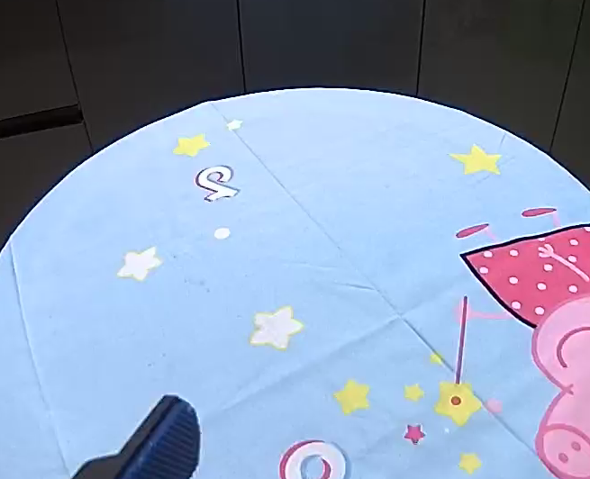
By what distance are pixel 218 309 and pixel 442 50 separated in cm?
80.3

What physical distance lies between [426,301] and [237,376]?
0.145 meters

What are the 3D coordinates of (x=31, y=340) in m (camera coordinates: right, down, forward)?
(-0.210, 0.076, 0.393)

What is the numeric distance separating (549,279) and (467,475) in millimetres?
178

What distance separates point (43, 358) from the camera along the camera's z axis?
1.247ft

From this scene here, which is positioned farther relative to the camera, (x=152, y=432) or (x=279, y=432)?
(x=279, y=432)

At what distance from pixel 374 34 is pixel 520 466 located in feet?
2.836

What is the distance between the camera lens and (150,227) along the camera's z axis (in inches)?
18.94

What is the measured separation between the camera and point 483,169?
501 millimetres

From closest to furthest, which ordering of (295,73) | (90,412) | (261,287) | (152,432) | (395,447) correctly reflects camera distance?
1. (152,432)
2. (395,447)
3. (90,412)
4. (261,287)
5. (295,73)

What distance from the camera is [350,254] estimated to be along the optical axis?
1.427 feet

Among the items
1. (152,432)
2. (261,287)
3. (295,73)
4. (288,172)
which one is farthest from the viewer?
(295,73)

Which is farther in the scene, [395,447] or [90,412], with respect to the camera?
[90,412]

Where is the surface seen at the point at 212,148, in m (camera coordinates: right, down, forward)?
(-0.087, -0.093, 0.563)

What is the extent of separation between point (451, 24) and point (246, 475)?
0.915 metres

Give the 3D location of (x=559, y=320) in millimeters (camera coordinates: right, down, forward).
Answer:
(187, 59, 360)

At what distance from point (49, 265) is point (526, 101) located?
99.9 centimetres

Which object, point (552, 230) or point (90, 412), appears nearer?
point (90, 412)

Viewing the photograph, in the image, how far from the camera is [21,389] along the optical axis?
14.14 inches

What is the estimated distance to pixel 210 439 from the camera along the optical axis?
325mm

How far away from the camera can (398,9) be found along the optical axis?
943mm

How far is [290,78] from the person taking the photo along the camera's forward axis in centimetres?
102.9

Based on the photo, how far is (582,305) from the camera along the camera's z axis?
366mm
